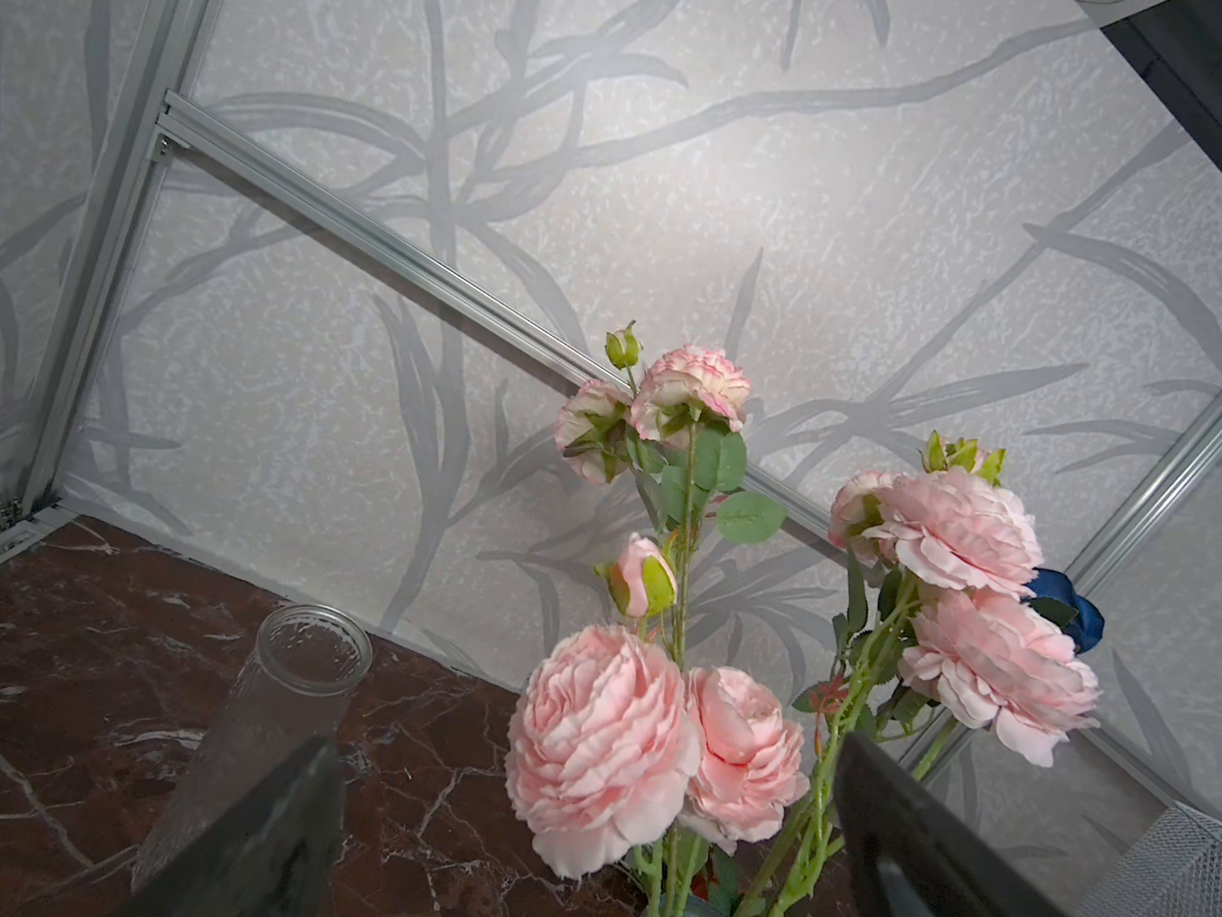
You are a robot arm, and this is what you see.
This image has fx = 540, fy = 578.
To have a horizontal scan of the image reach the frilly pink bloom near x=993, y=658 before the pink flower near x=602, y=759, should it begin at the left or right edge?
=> right
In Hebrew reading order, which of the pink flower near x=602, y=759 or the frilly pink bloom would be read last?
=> the pink flower
